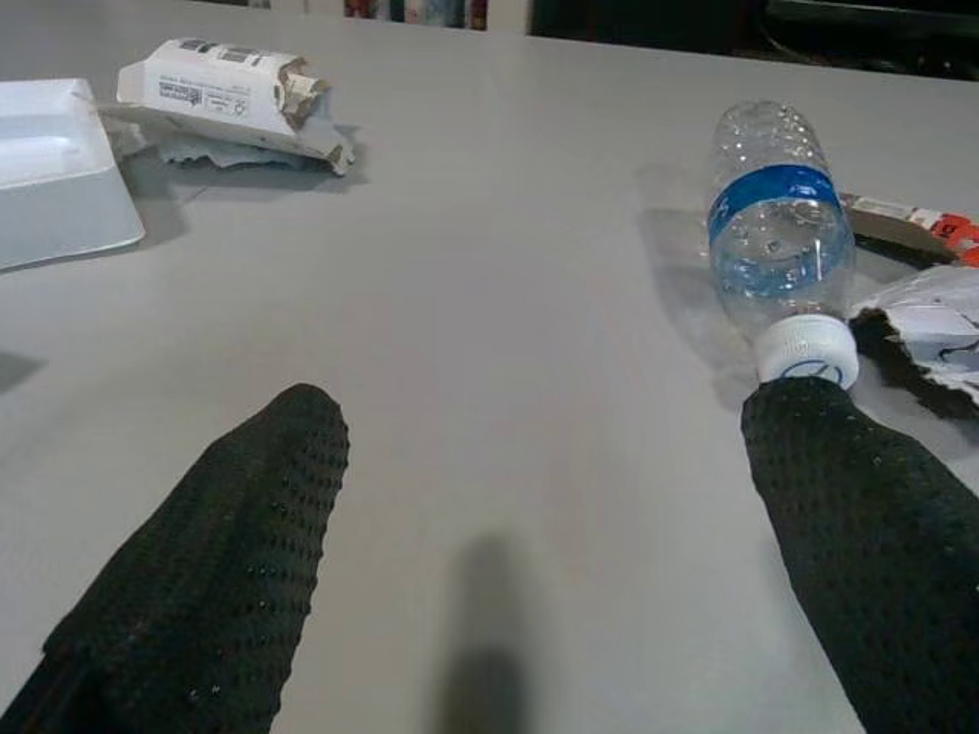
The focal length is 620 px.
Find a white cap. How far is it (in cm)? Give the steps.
Position in the image: (806, 344)
Edge pixels: (754, 345), (855, 352)
Apparent size = √((855 − 754)² + (352 − 345)²) = 101 px
Real size ≈ 3.0 cm
Distance from the camera = focal length × real size / apparent size = 620 × 3.0 / 101 = 18.4 cm
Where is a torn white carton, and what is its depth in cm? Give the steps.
Position in the image: (195, 87)
Edge pixels: (226, 140), (249, 48)
Apparent size = √((249 − 226)² + (140 − 48)²) = 95 px
Real size ≈ 4.4 cm
Distance from the camera = focal length × real size / apparent size = 620 × 4.4 / 95 = 28.7 cm
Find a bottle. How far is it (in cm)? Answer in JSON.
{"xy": [780, 233], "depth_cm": 22.5}
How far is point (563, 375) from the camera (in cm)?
21.0
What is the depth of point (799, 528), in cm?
8.3
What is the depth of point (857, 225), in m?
0.302
